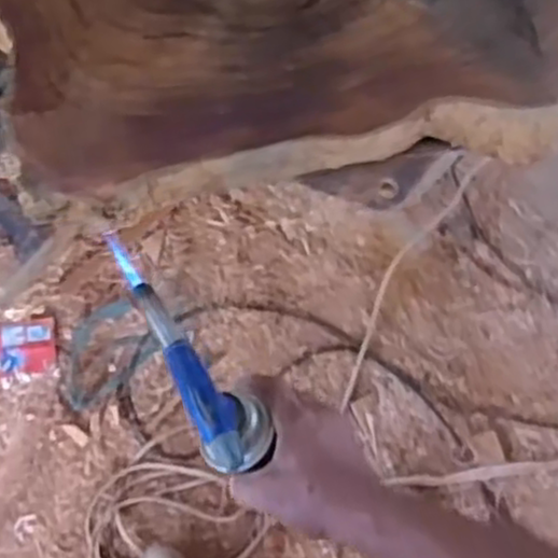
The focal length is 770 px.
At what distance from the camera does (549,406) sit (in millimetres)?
1538

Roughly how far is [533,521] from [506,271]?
0.453m

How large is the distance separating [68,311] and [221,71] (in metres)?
0.880

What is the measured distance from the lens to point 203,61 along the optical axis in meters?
0.679

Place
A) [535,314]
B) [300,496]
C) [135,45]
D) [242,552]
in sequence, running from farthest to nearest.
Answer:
1. [535,314]
2. [242,552]
3. [135,45]
4. [300,496]

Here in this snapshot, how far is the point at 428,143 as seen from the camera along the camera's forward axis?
79.4 centimetres

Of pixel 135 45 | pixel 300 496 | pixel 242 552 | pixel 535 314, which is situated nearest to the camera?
pixel 300 496

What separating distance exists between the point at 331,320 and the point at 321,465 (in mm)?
938

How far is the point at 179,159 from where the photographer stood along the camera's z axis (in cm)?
66.9

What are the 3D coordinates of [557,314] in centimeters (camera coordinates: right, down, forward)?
(54.1, 6.2, 158.1)

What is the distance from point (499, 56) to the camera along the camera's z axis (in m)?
0.724

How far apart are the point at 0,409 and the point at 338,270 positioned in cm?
68.7

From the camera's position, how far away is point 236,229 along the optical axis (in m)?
1.527

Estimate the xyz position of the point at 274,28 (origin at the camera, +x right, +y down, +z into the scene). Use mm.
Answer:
(-4, -237, 706)

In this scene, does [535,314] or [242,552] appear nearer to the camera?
[242,552]

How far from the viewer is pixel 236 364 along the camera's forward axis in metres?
1.472

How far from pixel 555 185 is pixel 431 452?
1.998 feet

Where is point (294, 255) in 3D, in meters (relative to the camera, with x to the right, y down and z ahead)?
(0.029, -0.048, 1.524)

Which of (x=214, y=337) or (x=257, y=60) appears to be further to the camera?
(x=214, y=337)

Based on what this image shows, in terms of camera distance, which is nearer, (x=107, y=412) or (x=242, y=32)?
(x=242, y=32)

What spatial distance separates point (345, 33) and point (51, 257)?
898 mm

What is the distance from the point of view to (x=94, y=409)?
1424 mm

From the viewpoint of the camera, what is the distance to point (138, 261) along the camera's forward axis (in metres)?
1.476
